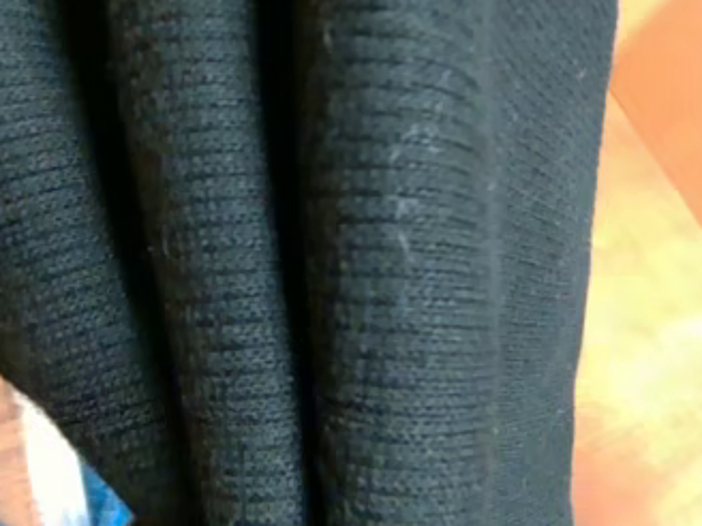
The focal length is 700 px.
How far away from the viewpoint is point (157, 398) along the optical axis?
0.06m

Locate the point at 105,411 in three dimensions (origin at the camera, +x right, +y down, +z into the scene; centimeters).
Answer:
(-2.2, 1.3, 6.2)

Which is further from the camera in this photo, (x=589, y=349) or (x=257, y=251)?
(x=589, y=349)

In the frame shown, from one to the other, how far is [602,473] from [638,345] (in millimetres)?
185

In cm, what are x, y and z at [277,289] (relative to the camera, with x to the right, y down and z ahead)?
(-0.6, 0.2, 5.9)

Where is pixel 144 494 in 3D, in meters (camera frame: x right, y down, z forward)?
(-0.019, 0.021, 0.064)

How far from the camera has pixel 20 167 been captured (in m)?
0.06

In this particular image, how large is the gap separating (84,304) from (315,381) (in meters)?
0.02

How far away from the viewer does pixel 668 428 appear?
736 millimetres

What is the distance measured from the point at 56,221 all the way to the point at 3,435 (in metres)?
0.40

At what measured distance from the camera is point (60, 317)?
2.36 inches

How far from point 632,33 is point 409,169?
43.08 inches

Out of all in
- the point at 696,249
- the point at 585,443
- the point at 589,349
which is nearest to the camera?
the point at 585,443

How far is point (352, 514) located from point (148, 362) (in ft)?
0.07

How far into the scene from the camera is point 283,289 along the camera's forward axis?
59 mm

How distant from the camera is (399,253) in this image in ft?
0.18

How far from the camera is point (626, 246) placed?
0.87m

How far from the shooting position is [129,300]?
62 mm

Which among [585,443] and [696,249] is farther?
[696,249]

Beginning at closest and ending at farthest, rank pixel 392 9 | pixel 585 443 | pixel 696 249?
pixel 392 9
pixel 585 443
pixel 696 249

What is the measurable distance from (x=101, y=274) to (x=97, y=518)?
38.4 cm

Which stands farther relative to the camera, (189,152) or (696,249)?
(696,249)

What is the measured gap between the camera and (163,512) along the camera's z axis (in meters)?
0.06
